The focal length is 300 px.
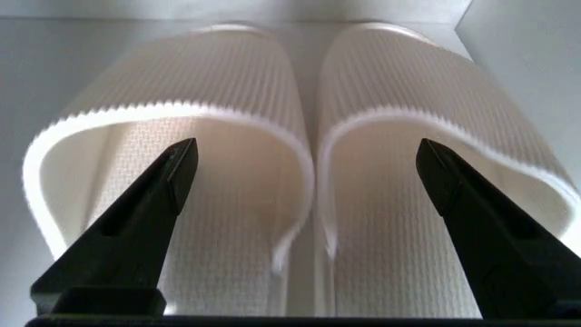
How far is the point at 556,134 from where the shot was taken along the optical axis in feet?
0.585

